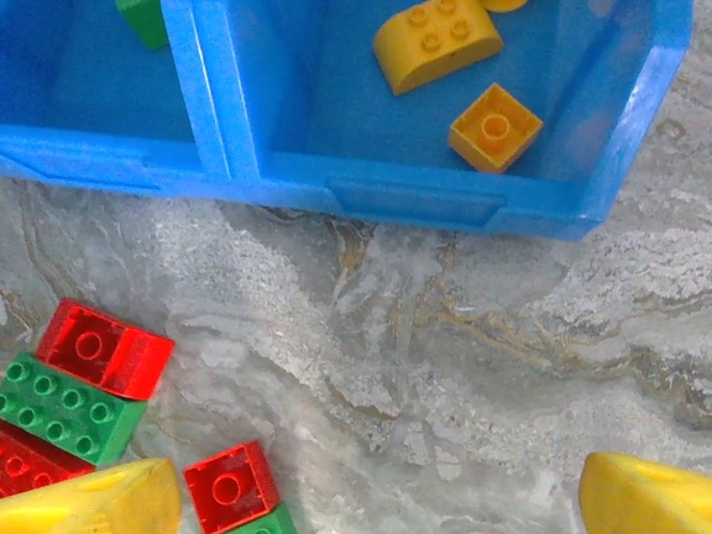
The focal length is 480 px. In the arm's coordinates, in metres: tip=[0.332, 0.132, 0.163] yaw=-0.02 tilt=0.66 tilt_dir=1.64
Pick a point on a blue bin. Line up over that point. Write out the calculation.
Blue bin: at (411, 198)
Going straight down, the gripper lands at: (401, 433)
Gap right in the image ≈ 0.008 m
Gap up in the image ≈ 0.099 m
Image right, in the arm's axes = (cos(yaw), sin(yaw)) = (cos(-0.02), sin(-0.02)) = (1.000, -0.020)
Image up, in the arm's axes = (-sin(yaw), cos(yaw)) = (0.020, 1.000)
Move = gap right × image right + gap up × image up = 0.008 × (1.000, -0.020) + 0.099 × (0.020, 1.000) = (0.010, 0.099) m
Target = tip + move = (0.332, 0.132) + (0.010, 0.099) = (0.342, 0.231) m
Length of the move = √(0.010² + 0.099²) = 0.100 m
Lined up already (within 0.02 m)? 0.100 ≥ 0.02, so no
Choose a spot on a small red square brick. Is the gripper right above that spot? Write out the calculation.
Small red square brick: at (231, 485)
Going straight down, the gripper lands at: (401, 433)
Gap right in the image ≈ -0.077 m
Gap up in the image ≈ -0.021 m
Image right, in the arm's axes = (cos(yaw), sin(yaw)) = (cos(-0.02), sin(-0.02)) = (1.000, -0.020)
Image up, in the arm's axes = (-sin(yaw), cos(yaw)) = (0.020, 1.000)
Move = gap right × image right + gap up × image up = -0.077 × (1.000, -0.020) + (-0.021) × (0.020, 1.000) = (-0.077, -0.019) m
Target = tip + move = (0.332, 0.132) + (-0.077, -0.019) = (0.255, 0.113) m
Length of the move = √((-0.077)² + (-0.019)²) = 0.079 m
Lined up (within 0.02 m)? 0.079 ≥ 0.02, so no
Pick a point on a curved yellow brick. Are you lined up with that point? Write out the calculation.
Curved yellow brick: at (438, 43)
Going straight down, the gripper lands at: (401, 433)
Gap right in the image ≈ 0.024 m
Gap up in the image ≈ 0.189 m
Image right, in the arm's axes = (cos(yaw), sin(yaw)) = (cos(-0.02), sin(-0.02)) = (1.000, -0.020)
Image up, in the arm's axes = (-sin(yaw), cos(yaw)) = (0.020, 1.000)
Move = gap right × image right + gap up × image up = 0.024 × (1.000, -0.020) + 0.189 × (0.020, 1.000) = (0.028, 0.189) m
Target = tip + move = (0.332, 0.132) + (0.028, 0.189) = (0.360, 0.321) m
Length of the move = √(0.028² + 0.189²) = 0.191 m
Lined up (within 0.02 m)? 0.191 ≥ 0.02, so no
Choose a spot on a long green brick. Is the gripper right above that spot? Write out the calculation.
Long green brick: at (64, 408)
Going straight down, the gripper lands at: (401, 433)
Gap right in the image ≈ -0.159 m
Gap up in the image ≈ 0.015 m
Image right, in the arm's axes = (cos(yaw), sin(yaw)) = (cos(-0.02), sin(-0.02)) = (1.000, -0.020)
Image up, in the arm's axes = (-sin(yaw), cos(yaw)) = (0.020, 1.000)
Move = gap right × image right + gap up × image up = -0.159 × (1.000, -0.020) + 0.015 × (0.020, 1.000) = (-0.159, 0.018) m
Target = tip + move = (0.332, 0.132) + (-0.159, 0.018) = (0.173, 0.150) m
Length of the move = √((-0.159)² + 0.018²) = 0.160 m
Lined up (within 0.02 m)? 0.160 ≥ 0.02, so no
